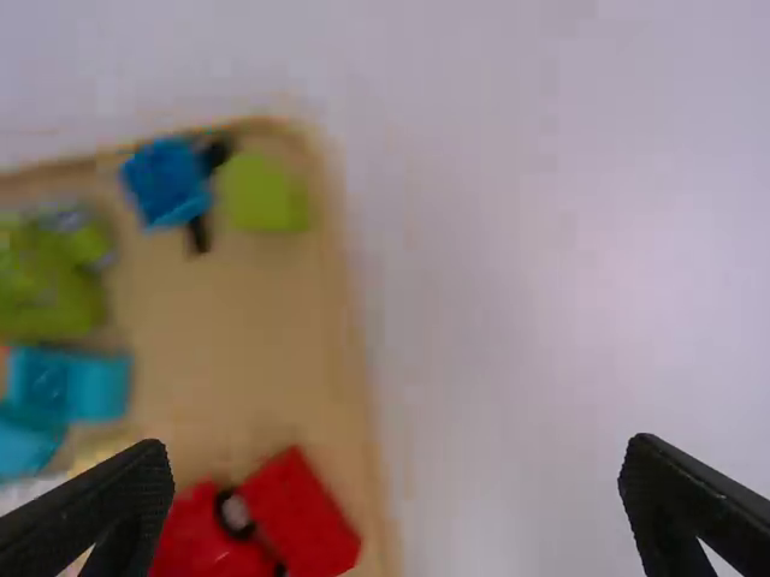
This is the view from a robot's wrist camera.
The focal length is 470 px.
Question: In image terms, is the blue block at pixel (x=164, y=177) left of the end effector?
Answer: Yes.

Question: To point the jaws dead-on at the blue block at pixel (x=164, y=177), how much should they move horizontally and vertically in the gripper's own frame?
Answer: It's 104 mm left and 27 mm up in the gripper's frame.

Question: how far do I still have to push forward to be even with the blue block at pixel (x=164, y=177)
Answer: Estimated 141 mm.

